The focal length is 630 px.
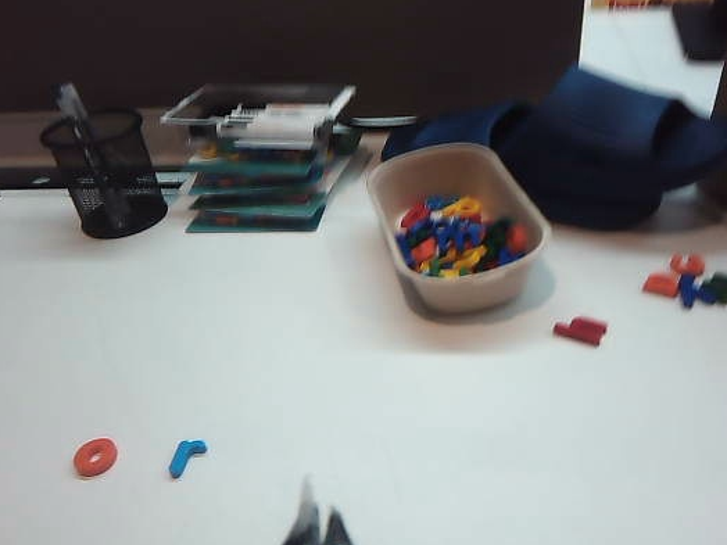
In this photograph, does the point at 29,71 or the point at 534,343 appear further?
the point at 29,71

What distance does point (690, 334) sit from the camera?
1.378ft

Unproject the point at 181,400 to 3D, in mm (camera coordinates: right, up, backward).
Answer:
(-122, -85, -424)

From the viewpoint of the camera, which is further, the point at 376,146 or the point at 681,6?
the point at 681,6

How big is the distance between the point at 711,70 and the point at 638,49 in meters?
0.118

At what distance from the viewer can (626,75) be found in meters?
0.822

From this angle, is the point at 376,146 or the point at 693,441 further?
the point at 376,146

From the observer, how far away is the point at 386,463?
362 millimetres

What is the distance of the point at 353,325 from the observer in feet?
1.539

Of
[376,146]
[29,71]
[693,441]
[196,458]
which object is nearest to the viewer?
[693,441]

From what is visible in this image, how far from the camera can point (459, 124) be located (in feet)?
1.972

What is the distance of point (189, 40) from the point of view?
716 millimetres

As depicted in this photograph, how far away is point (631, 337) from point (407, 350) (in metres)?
0.152

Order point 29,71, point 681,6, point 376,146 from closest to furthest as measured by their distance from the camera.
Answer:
point 376,146, point 29,71, point 681,6

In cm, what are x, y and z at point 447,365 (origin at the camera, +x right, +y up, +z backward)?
(5.7, -6.3, -42.3)

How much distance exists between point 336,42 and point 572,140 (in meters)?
0.303

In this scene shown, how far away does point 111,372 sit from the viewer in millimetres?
456

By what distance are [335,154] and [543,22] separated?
0.815 ft

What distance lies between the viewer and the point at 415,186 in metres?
0.574

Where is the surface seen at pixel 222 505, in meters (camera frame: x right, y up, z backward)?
(-0.078, -0.129, -0.352)

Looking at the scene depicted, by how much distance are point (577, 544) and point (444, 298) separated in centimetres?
18.2

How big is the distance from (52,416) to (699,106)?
72.2 centimetres

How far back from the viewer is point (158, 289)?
0.536 metres
